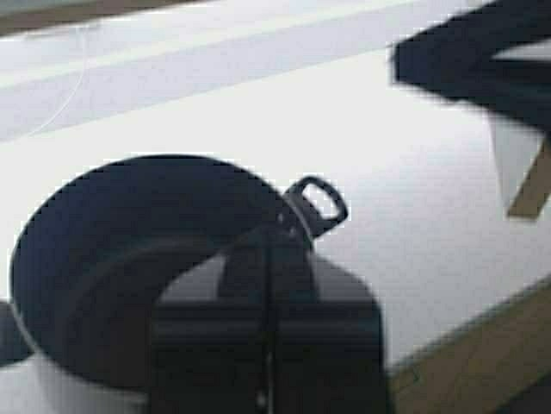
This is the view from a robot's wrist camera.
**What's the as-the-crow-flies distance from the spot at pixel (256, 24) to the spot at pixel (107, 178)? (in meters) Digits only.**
0.434

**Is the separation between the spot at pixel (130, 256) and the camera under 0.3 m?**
no

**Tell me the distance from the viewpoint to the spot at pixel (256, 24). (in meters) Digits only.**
0.894

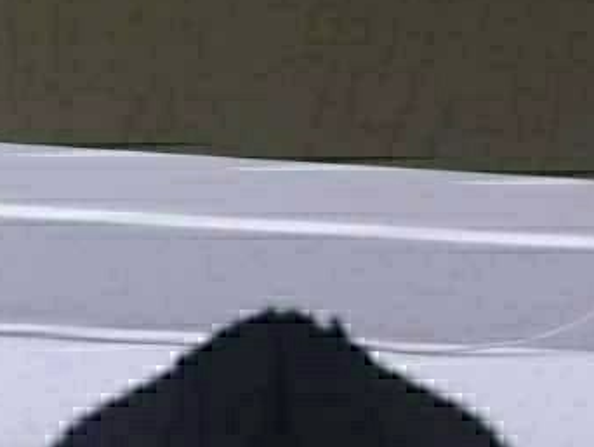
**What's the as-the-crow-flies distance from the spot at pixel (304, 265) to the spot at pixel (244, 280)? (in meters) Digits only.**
0.045

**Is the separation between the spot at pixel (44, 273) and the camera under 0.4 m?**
no

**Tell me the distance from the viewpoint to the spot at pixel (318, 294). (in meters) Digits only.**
0.818

